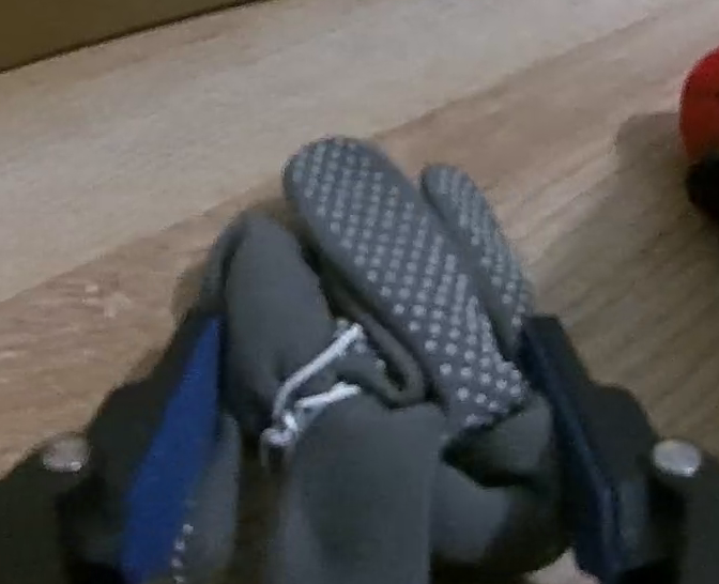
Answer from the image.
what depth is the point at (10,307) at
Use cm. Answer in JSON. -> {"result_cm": 13.8}
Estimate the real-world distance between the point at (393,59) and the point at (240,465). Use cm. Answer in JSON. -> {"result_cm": 12.0}
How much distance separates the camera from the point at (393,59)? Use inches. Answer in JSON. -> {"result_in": 7.0}
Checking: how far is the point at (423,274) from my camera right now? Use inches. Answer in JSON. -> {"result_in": 4.5}
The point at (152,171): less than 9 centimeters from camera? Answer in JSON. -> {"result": false}
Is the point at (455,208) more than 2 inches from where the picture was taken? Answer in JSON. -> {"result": true}
